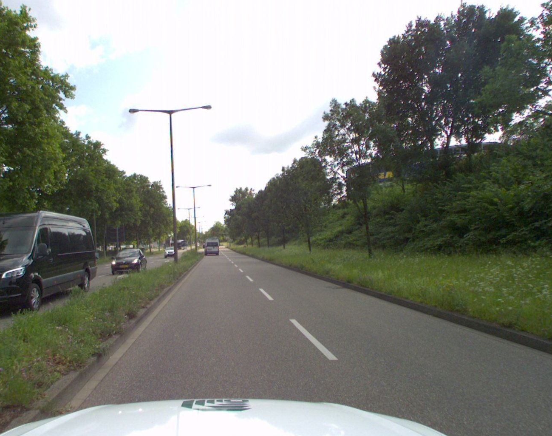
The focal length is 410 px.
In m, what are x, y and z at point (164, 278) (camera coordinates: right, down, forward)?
(-4.13, 2.16, 14.53)

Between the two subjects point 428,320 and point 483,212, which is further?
point 483,212

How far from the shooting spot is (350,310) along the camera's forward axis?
9.74 metres

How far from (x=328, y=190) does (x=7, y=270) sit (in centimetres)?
1764

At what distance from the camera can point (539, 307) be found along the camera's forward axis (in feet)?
24.3

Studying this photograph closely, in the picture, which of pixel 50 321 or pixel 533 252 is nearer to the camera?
pixel 50 321

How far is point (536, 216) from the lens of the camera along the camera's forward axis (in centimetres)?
1582

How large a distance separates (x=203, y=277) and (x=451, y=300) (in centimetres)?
1263

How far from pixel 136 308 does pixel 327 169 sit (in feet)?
60.1

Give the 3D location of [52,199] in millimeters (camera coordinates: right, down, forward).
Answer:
(-20279, -1742, 34614)

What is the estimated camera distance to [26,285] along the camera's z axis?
9414 mm

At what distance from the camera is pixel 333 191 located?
80.5ft

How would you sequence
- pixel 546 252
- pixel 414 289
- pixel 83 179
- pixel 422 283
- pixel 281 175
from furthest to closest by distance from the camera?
pixel 281 175, pixel 83 179, pixel 546 252, pixel 422 283, pixel 414 289

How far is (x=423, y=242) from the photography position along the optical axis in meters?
21.2

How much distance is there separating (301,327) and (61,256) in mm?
7405

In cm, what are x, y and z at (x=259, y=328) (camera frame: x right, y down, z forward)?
(-35, 201, 753)

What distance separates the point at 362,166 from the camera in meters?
25.3

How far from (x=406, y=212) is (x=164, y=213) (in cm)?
5810

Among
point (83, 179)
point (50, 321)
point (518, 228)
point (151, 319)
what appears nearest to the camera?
point (50, 321)

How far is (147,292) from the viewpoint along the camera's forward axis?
432 inches

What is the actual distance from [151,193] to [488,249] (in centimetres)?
6393

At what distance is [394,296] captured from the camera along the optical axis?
11133 mm

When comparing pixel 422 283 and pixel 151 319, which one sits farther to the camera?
pixel 422 283
